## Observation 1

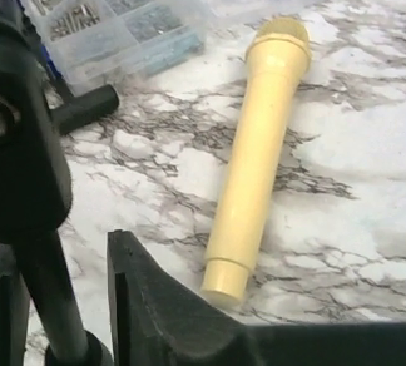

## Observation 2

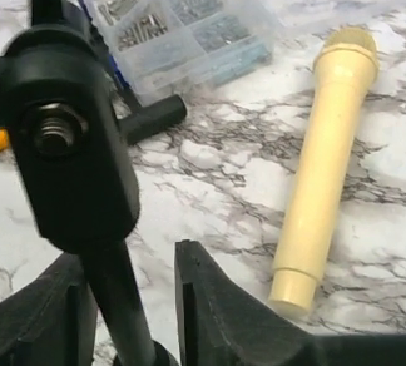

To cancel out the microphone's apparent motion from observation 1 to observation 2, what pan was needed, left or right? Right
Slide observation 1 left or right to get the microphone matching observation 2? Right
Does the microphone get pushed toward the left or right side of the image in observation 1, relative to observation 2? Left
